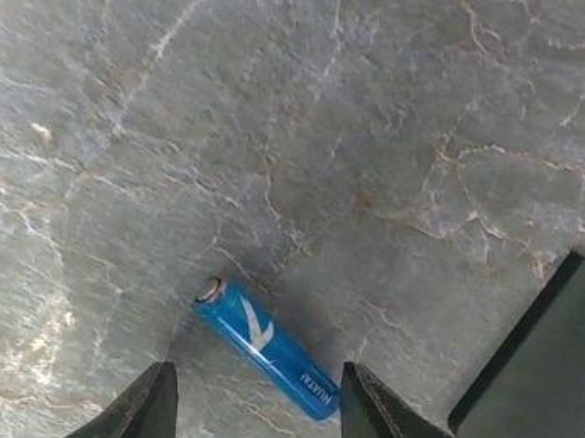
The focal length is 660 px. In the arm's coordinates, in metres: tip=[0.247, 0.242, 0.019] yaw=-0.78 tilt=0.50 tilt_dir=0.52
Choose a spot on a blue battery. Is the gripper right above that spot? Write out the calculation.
Blue battery: pixel (244, 323)
Spot straight below the gripper: (255, 376)
Gap right in the image: about -0.002 m
Gap up in the image: about 0.013 m
Image right, in the arm's axes = (cos(yaw), sin(yaw)) = (cos(-0.78), sin(-0.78)) = (0.711, -0.703)
Image up, in the arm's axes = (-sin(yaw), cos(yaw)) = (0.703, 0.711)
Move = gap right * image right + gap up * image up = -0.002 * (0.711, -0.703) + 0.013 * (0.703, 0.711) = (0.008, 0.011) m
Target = tip + move = (0.247, 0.242) + (0.008, 0.011) = (0.255, 0.253) m
Distance to move = sqrt(0.008^2 + 0.011^2) = 0.014 m
Lined up (within 0.02 m)? 0.014 < 0.02, so yes
